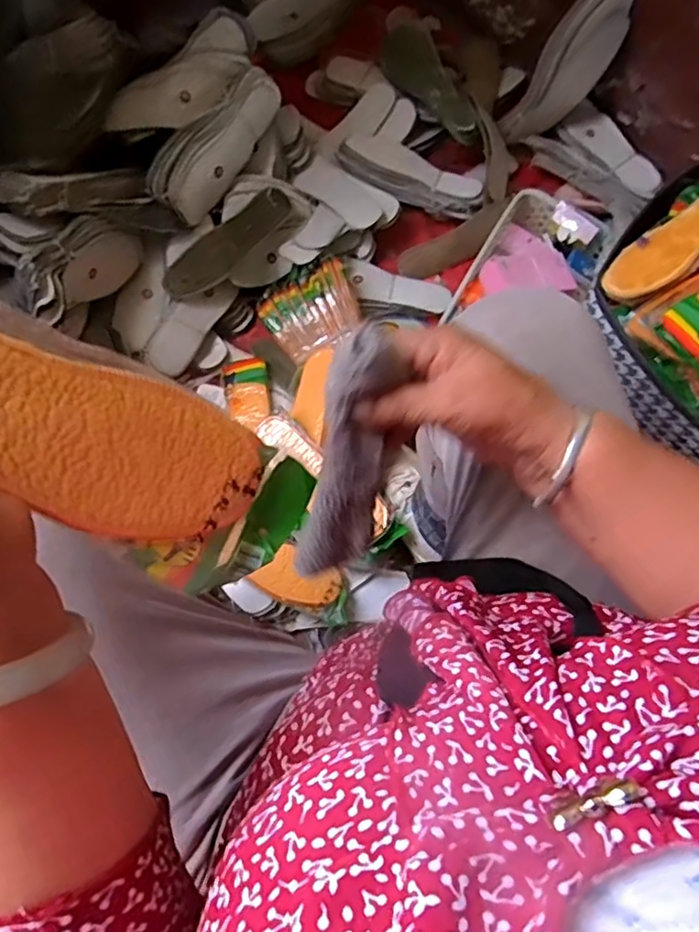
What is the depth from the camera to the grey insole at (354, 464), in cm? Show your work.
Edges: (383, 324), (318, 575)
Real span across the view: about 16.4 cm
Apparent span = sqrt((383 - 318)^2 + (575 - 324)^2) = 259 px
Focal length: about 610 px
Distance = focal length * real span / apparent span = 610 * 16.4 / 259 = 38.6 cm
